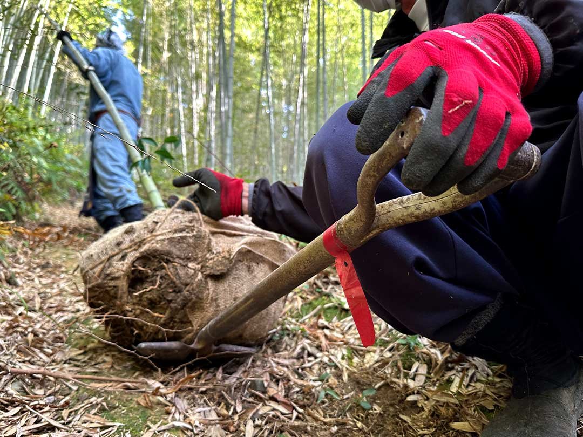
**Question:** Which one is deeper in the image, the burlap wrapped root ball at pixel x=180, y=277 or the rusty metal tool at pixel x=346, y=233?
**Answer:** burlap wrapped root ball

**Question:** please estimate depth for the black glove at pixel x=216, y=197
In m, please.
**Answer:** 0.957

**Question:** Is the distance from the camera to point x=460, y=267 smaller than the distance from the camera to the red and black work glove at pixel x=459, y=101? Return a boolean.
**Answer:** false

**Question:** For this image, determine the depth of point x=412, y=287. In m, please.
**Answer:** 0.597

